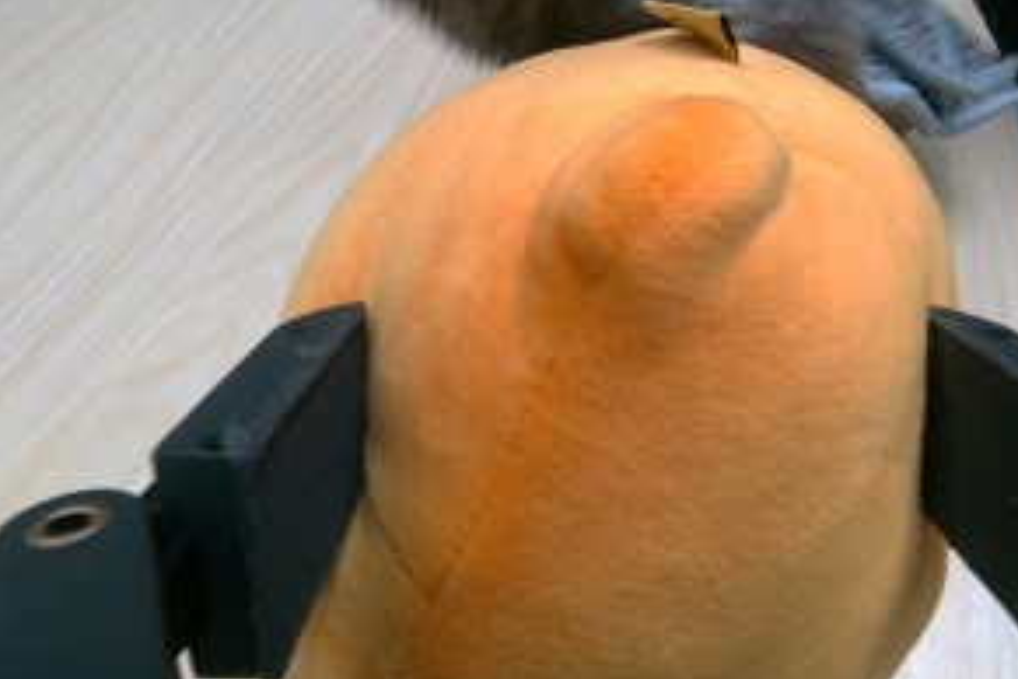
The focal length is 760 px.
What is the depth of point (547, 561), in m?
0.073
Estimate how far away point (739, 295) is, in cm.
7.2
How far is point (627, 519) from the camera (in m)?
0.073
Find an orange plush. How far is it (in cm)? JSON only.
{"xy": [634, 243], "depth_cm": 7.0}
